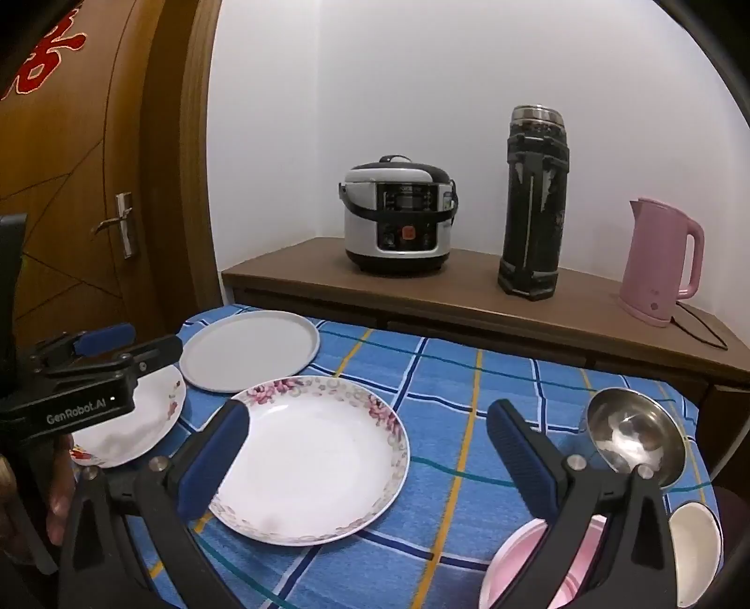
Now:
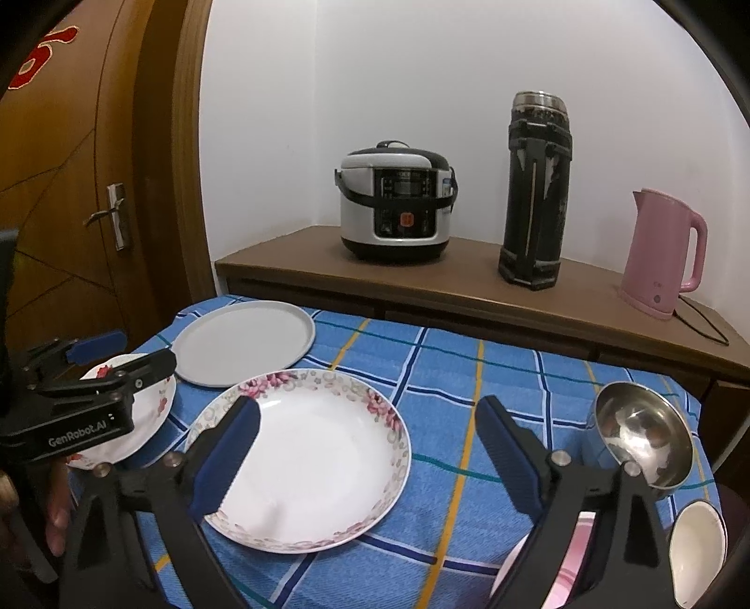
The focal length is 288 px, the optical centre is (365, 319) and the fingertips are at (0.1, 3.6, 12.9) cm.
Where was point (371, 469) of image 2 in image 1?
[371, 469]
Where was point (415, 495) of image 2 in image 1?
[413, 494]
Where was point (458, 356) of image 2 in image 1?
[457, 365]
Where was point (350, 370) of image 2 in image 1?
[353, 377]
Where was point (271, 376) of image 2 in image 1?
[278, 383]
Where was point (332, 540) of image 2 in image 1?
[334, 534]
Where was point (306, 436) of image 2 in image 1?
[310, 438]
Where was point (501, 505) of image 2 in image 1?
[495, 505]
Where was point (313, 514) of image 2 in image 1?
[315, 510]
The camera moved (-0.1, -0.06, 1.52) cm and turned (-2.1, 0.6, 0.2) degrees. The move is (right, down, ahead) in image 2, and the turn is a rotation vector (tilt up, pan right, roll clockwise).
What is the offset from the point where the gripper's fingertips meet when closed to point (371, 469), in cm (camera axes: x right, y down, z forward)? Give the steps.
Same point in image 1: (371, 469)
Lens distortion: too large to triangulate
Depth by eye: about 19.6 cm
Right of the camera: about 0.5 cm
Down from the camera: about 11.2 cm
Offset = (right, down, depth) - fingertips = (0.5, 11.2, 19.6) - (0.1, 3.6, 12.9) = (0.4, 7.6, 6.7) cm
If I closed now, would that point be between the fingertips? no
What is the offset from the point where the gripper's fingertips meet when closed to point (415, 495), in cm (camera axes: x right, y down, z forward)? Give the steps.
Same point in image 1: (413, 494)
Lens distortion: too large to triangulate
Depth by eye: about 17.7 cm
Right of the camera: about 3.6 cm
Down from the camera: about 12.6 cm
Offset = (right, down, depth) - fingertips = (3.6, 12.6, 17.7) - (0.1, 3.6, 12.9) = (3.5, 9.0, 4.8) cm
If I closed now, would that point be between the fingertips? no
